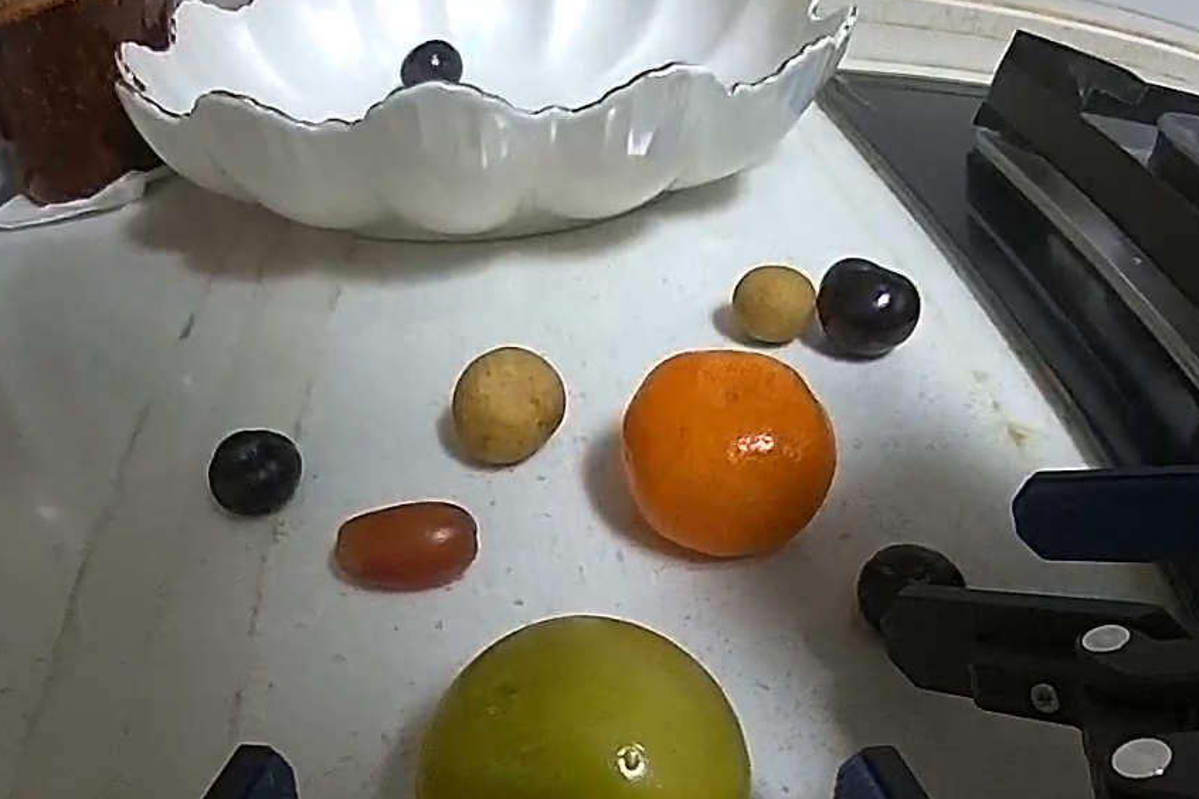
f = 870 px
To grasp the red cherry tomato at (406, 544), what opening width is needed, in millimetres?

Probably around 18 millimetres.

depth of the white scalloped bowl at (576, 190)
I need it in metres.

0.242 metres.

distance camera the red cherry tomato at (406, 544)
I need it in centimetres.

Approximately 17.4 centimetres.

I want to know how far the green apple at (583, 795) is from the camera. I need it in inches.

It's roughly 4.1 inches from the lens.

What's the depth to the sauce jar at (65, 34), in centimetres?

The camera is 27.3 centimetres from the sauce jar at (65, 34).

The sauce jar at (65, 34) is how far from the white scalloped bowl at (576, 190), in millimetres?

I'd say 235 millimetres.

